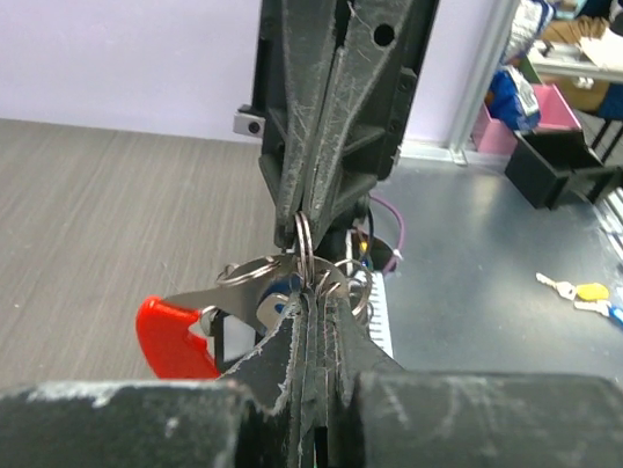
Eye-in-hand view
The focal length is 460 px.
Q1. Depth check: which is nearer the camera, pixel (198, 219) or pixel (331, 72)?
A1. Pixel (331, 72) is closest.

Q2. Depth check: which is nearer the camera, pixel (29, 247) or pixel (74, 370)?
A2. Pixel (74, 370) is closest.

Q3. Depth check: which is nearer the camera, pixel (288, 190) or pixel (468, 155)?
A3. Pixel (288, 190) is closest.

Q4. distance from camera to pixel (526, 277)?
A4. About 612 mm.

